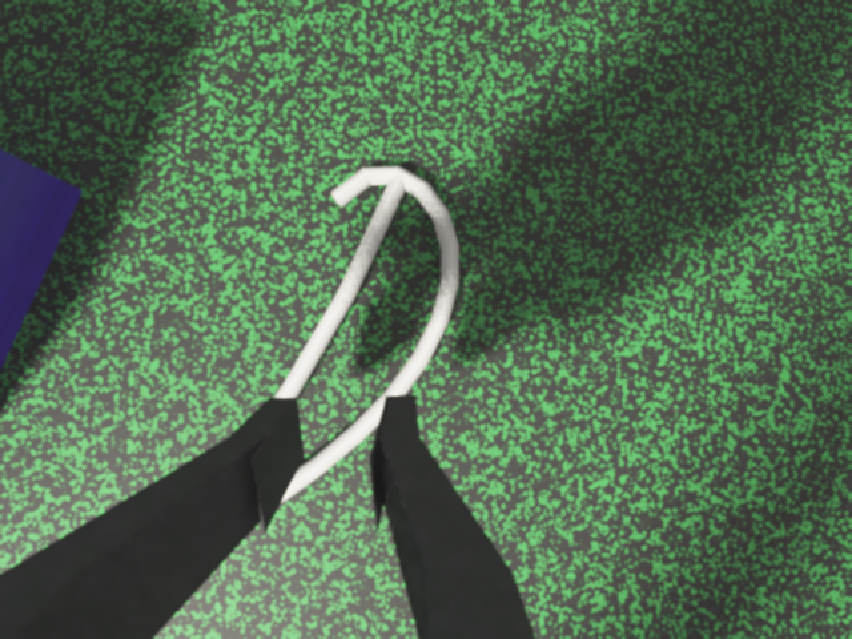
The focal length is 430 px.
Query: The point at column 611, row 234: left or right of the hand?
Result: I'm going with right.
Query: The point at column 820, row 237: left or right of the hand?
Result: I'm going with right.
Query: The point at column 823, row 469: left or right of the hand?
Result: I'm going with right.
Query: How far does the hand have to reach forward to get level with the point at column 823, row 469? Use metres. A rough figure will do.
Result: The point at column 823, row 469: 0.04m.
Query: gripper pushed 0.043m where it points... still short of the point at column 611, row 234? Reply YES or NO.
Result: YES.
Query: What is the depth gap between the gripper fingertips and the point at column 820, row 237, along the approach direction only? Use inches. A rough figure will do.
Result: About 3in, forward only.
